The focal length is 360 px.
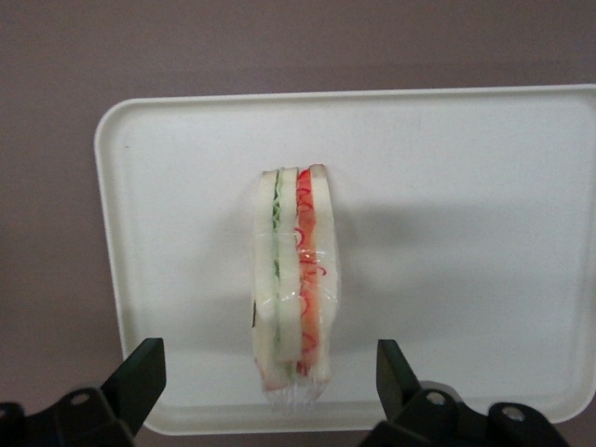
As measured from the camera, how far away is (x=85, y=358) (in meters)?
0.293

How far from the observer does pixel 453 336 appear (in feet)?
0.949

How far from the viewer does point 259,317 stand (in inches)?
7.49

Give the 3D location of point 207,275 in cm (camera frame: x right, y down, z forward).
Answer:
(-7.2, 3.6, 27.9)

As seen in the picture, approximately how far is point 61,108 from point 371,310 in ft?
0.900

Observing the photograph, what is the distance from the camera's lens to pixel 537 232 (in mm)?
274

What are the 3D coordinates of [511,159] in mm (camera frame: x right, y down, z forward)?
(155, -50, 264)

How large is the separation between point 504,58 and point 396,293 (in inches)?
7.33

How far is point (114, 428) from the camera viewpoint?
0.280ft

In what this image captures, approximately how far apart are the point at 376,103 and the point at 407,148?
0.039 m

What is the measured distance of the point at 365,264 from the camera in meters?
0.278

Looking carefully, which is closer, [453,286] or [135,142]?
[135,142]

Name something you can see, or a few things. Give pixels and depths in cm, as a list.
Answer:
- sandwich [293, 284]: 18.9 cm
- cream tray [466, 234]: 27.4 cm

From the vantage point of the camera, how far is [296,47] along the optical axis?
9.85 inches

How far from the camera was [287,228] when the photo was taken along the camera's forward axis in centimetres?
20.5

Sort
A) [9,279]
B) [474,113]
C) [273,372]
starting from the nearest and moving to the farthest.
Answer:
[273,372] < [474,113] < [9,279]

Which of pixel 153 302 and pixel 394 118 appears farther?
pixel 153 302

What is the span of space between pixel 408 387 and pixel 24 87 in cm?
30.9
